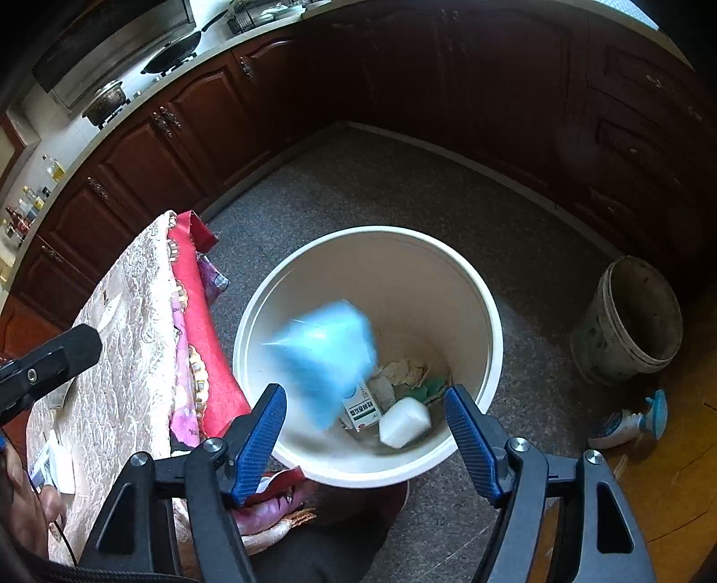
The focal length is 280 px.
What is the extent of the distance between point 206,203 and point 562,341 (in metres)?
1.57

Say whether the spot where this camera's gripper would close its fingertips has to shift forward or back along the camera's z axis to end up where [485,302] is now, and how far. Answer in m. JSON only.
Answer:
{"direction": "forward", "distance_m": 0.114}

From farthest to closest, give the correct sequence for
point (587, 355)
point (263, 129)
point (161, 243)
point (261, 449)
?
point (263, 129)
point (587, 355)
point (161, 243)
point (261, 449)

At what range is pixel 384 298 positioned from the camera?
1.291ft

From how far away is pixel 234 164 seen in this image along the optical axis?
1109 mm

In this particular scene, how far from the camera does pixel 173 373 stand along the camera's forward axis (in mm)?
163

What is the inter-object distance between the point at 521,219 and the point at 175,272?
0.99m

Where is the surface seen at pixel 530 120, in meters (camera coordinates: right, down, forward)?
(0.520, -0.606, 0.563)

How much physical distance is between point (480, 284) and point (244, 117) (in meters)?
1.34

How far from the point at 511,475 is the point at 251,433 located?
0.264 ft

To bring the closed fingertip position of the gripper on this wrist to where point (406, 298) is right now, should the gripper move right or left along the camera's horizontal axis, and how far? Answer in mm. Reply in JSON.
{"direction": "right", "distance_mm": 62}

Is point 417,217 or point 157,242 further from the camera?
point 417,217

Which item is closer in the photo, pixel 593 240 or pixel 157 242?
pixel 157 242

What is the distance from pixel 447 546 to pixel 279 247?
1094 millimetres

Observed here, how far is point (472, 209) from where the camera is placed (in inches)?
34.18

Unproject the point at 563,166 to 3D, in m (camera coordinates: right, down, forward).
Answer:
(0.637, -0.477, 0.597)

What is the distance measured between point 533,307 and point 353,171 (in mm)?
925

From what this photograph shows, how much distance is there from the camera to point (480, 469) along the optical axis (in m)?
0.07

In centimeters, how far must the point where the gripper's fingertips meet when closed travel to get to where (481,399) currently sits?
13.0

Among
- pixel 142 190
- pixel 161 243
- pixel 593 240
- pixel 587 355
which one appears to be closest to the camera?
pixel 161 243

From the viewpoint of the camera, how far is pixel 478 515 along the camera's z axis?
472 mm

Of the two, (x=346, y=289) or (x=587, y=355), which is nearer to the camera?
(x=346, y=289)

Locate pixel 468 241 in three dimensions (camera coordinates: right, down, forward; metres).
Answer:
(0.347, -0.247, 0.816)

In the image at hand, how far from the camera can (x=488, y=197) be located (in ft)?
2.87

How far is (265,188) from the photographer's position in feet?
4.04

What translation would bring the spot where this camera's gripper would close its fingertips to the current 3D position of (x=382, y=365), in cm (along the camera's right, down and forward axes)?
(3.6, 4.7, 34.9)

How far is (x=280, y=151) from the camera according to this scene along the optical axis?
1.22 m
